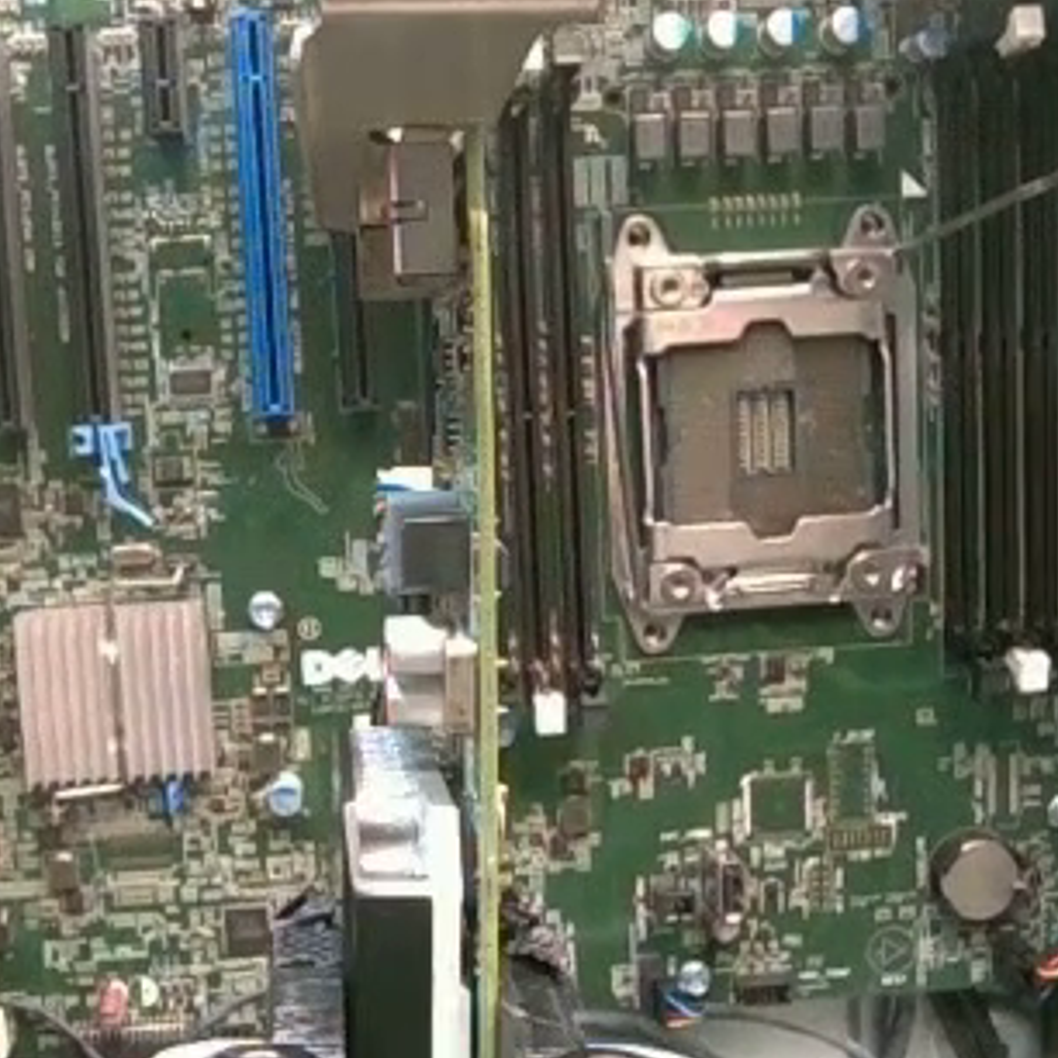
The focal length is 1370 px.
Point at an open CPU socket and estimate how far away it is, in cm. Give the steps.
Pixel: (765, 413)
Endpoints: (756, 253), (769, 605)
Apparent span = √((769 - 756)² + (605 - 253)²) = 352 px
True span ≈ 8.3 cm
Depth = focal length · true span / apparent span = 1370 · 8.3 / 352 = 32.3 cm
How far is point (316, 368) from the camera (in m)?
0.319
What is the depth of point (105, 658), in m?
0.320
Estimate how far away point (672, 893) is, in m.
0.330
